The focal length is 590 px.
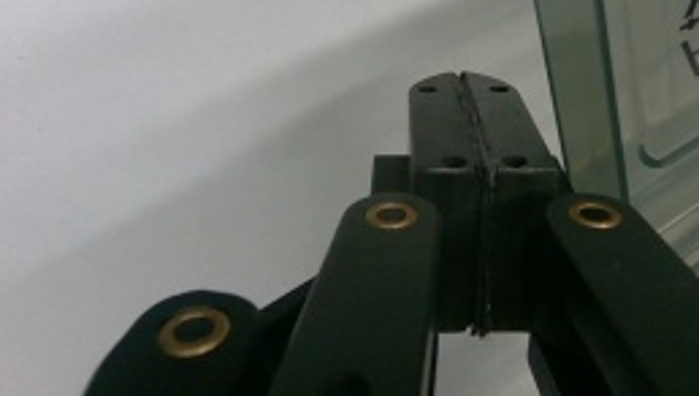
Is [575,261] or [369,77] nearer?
[575,261]

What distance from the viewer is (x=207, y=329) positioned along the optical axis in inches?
2.53

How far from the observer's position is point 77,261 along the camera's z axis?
0.116 meters

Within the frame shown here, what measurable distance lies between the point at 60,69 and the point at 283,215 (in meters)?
0.053

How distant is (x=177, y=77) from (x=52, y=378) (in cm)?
6.0

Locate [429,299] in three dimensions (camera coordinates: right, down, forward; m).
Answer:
(0.009, 0.011, 0.063)

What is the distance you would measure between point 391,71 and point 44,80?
0.070m

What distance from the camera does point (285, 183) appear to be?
4.84 inches

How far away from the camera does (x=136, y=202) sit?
0.119 meters

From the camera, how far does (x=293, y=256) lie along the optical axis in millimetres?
120

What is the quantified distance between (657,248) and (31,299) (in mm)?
105

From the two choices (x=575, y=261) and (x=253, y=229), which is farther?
(x=253, y=229)

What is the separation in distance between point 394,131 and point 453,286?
5.0cm

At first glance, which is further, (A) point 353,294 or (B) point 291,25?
(B) point 291,25

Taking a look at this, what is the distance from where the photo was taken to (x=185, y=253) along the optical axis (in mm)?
118

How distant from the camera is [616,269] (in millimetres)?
65

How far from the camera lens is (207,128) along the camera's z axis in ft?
0.406

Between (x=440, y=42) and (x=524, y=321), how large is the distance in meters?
0.073

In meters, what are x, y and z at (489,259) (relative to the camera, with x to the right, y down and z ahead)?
(0.020, 0.009, 0.084)

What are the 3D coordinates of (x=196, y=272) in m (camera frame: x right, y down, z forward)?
(-0.029, 0.014, 0.118)

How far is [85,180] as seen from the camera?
0.119 metres
